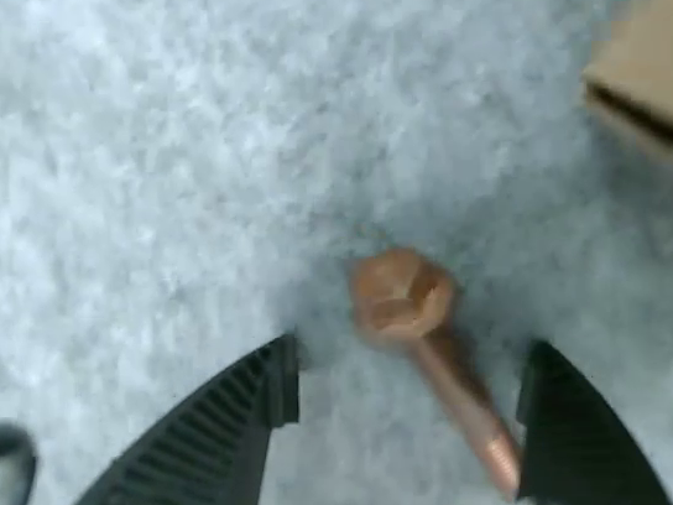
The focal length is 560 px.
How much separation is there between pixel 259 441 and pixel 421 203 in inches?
2.12

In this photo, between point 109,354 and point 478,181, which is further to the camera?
point 109,354

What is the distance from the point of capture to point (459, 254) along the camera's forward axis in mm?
112

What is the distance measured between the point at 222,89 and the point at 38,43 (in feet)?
0.10

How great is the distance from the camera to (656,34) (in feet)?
0.25

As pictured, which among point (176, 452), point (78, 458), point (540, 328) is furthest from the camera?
point (78, 458)

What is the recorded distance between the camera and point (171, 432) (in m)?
0.10

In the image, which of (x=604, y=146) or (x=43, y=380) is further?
(x=43, y=380)

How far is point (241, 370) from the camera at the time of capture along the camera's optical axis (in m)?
0.11

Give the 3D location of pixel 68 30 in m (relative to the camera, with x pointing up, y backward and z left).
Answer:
(0.038, -0.095, 0.046)

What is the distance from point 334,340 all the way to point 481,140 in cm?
5.2

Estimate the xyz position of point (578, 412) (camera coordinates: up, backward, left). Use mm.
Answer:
(-28, -96, -42)

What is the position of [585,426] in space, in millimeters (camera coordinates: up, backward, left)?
(-29, -93, -41)

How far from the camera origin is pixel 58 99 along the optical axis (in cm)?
10.1

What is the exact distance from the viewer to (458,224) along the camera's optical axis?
4.29 inches

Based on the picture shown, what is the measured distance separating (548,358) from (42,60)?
111mm

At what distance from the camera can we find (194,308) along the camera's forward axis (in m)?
0.12

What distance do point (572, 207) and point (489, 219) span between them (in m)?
0.01

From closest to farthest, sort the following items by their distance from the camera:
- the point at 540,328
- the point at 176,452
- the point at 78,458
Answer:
the point at 176,452 < the point at 540,328 < the point at 78,458

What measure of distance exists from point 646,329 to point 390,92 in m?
0.07

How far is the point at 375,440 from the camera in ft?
0.44

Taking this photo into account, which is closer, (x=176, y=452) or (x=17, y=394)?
(x=176, y=452)

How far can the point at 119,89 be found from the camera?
100 mm
